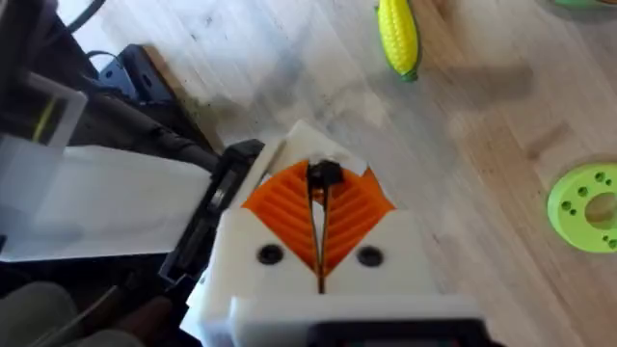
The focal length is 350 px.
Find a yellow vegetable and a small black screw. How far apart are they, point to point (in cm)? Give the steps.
Yellow vegetable: pixel (395, 17), depth ≈ 33.5 cm
Small black screw: pixel (271, 252), depth ≈ 13.0 cm
Difference in the image plane ≈ 19.8 cm
Depth difference = 33.5 - 13.0 = 20.5 cm
Distance = sqrt(difference in the image plane^2 + depth difference^2) = sqrt(19.8^2 + 20.5^2) = 28.5 cm
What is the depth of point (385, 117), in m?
0.385
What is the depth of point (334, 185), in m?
0.173
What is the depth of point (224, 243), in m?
0.133
